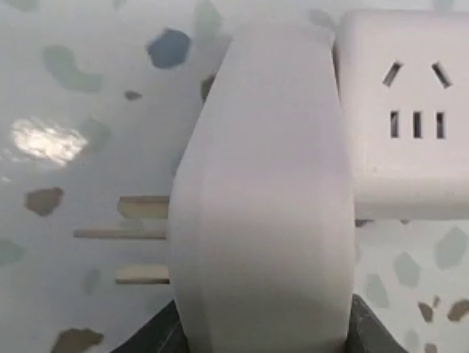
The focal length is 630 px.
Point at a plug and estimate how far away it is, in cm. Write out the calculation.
Pixel: (440, 98)
Edges: (434, 12), (441, 218)
Size in the image = √((441 - 434)² + (218 - 12)²) = 206 px
True size ≈ 5.8 cm
Distance = focal length × true size / size in the image = 630 × 5.8 / 206 = 17.7 cm
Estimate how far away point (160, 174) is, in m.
0.206
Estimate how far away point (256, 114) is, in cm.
12.3
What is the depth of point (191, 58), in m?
0.211
